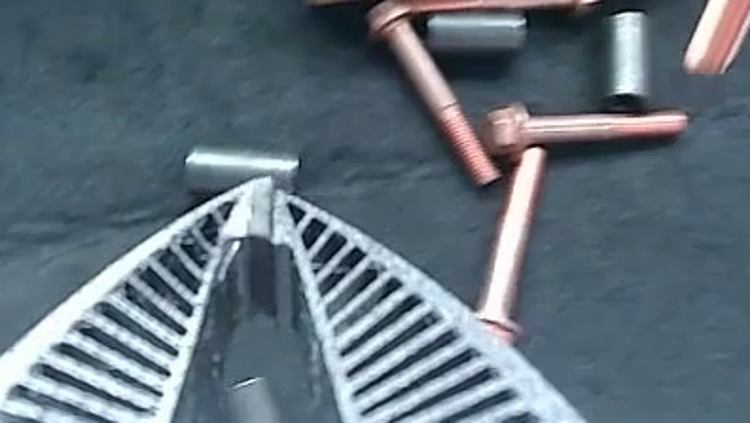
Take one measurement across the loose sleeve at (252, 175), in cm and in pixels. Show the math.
Actual size ≈ 3.4 cm
Endpoints: (184, 170), (293, 178)
Size in pixels = √((293 − 184)² + (178 − 170)²) = 109 px
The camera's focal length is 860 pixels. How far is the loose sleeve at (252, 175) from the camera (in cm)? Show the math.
Distance from the camera = focal length × actual size / size in pixels = 860 × 3.4 / 109 = 26.8 cm
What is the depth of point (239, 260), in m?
0.116
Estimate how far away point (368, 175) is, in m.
0.284
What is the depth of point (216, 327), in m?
0.106
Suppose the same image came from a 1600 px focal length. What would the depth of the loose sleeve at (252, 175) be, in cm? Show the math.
Distance from the camera = focal length × actual size / size in pixels = 1600 × 3.4 / 109 = 49.9 cm
